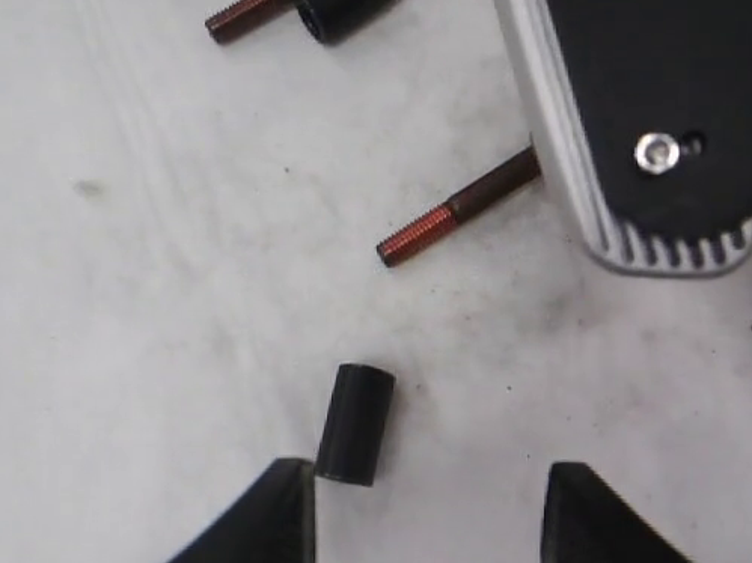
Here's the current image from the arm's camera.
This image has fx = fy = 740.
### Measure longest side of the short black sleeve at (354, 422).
3.4 cm

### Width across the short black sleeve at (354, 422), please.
1.7 cm

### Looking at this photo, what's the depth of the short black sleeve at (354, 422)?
21.3 cm

